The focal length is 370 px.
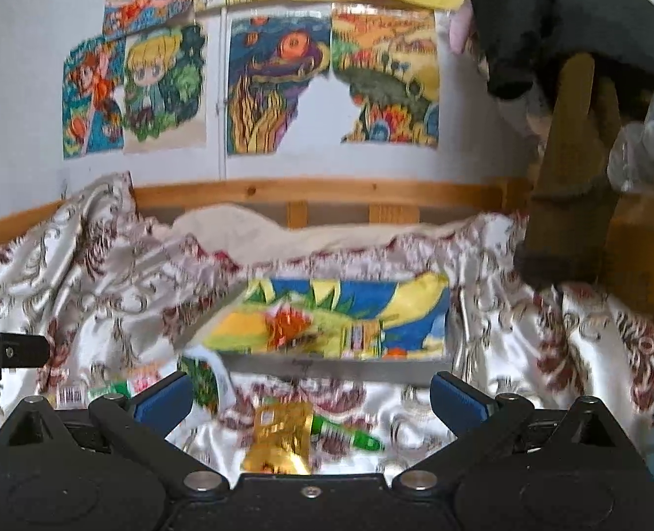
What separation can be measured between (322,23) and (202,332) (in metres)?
0.765

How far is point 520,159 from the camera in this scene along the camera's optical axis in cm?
82.5

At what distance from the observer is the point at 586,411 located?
0.228 ft

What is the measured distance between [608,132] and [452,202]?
17.85 inches

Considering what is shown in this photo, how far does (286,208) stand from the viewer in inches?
33.31

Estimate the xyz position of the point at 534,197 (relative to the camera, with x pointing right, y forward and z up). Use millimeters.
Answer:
(294, 456, 100)

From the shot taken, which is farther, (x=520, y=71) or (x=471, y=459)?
(x=520, y=71)

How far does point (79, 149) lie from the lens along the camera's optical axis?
883 millimetres

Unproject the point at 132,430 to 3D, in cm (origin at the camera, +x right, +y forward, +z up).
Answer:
(-4.2, 6.6, -3.5)

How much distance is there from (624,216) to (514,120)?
1.017 ft

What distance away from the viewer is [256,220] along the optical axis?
0.824 m

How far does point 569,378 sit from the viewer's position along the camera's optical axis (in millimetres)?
346

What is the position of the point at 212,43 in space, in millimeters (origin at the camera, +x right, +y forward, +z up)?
(-286, 793, 580)

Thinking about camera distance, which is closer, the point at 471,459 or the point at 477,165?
the point at 471,459

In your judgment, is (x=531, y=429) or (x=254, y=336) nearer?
(x=531, y=429)

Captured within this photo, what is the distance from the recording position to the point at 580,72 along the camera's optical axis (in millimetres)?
369

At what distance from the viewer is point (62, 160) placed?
0.895m

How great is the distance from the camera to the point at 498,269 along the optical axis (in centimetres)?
56.6

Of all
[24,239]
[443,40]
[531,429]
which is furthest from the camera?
[443,40]

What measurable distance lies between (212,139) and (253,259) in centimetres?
35.0

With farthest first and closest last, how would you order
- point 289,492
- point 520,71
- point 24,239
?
point 24,239, point 520,71, point 289,492

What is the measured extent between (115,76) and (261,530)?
1.136 meters

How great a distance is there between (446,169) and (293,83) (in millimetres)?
429
